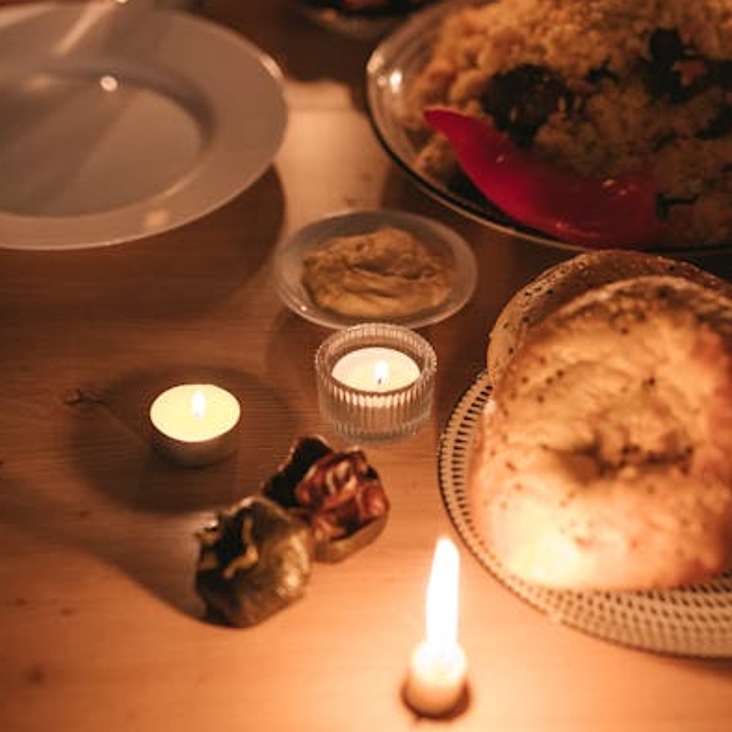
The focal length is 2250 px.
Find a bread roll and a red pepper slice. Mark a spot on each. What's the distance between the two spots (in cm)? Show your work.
Bread roll: pixel (640, 441), depth ≈ 101.1 cm
Red pepper slice: pixel (550, 188), depth ≈ 120.9 cm
Gap in the image plane ≈ 13.4 cm
Depth gap = 120.9 - 101.1 = 19.8 cm
Straight-line distance = sqrt(gap in the image plane^2 + depth gap^2) = sqrt(13.4^2 + 19.8^2) = 23.9 cm
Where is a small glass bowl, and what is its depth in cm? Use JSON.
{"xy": [366, 225], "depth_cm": 120.6}
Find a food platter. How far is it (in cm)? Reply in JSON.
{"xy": [404, 136], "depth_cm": 127.3}
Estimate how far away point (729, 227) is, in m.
1.22
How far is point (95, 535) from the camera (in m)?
1.06
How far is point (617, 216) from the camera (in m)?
1.20
